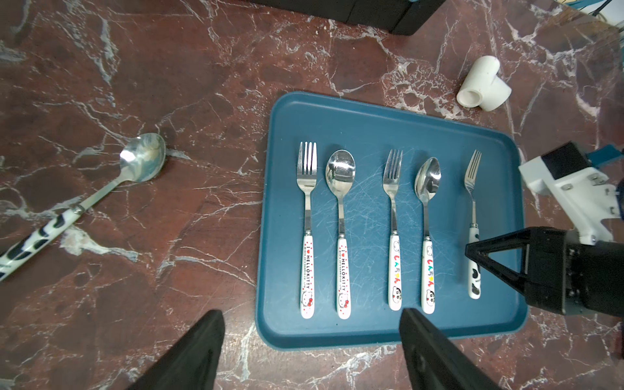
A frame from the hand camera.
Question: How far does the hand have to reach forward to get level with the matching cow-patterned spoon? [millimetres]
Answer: Roughly 130 mm ahead of the tips.

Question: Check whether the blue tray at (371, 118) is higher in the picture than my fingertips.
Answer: Yes.

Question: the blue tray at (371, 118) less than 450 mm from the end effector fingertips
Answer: Yes

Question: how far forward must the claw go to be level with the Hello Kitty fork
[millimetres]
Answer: About 134 mm.

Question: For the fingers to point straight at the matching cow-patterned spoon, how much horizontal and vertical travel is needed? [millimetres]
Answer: The offset is 155 mm to the left and 25 mm up.

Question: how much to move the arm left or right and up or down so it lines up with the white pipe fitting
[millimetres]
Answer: Needs 240 mm to the right and 79 mm up to point at the white pipe fitting.

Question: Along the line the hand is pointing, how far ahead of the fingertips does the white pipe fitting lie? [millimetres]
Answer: 276 mm more.

